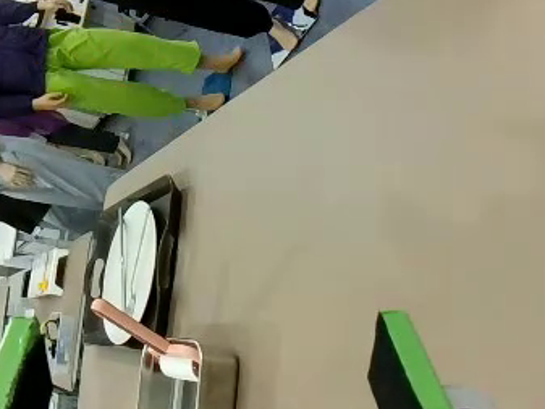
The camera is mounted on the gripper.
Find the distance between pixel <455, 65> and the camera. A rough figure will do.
0.49 meters
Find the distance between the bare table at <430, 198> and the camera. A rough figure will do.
0.48 meters
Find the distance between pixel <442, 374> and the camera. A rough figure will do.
0.43 meters
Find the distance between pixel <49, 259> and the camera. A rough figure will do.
2.54 meters
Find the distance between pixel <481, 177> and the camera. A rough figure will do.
0.44 meters
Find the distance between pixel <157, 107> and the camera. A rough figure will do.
2.89 meters
